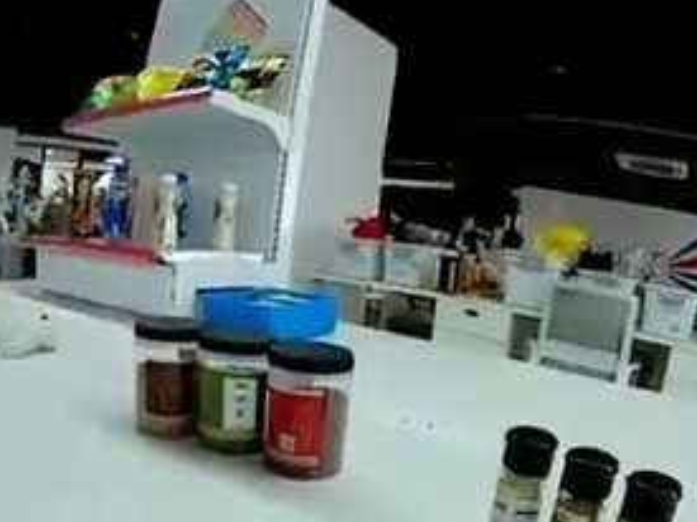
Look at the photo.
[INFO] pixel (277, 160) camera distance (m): 1.4
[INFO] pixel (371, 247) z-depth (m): 3.0
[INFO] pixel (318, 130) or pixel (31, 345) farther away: pixel (318, 130)
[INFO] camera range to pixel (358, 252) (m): 3.1
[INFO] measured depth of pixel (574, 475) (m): 0.3
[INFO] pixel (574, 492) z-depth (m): 0.3
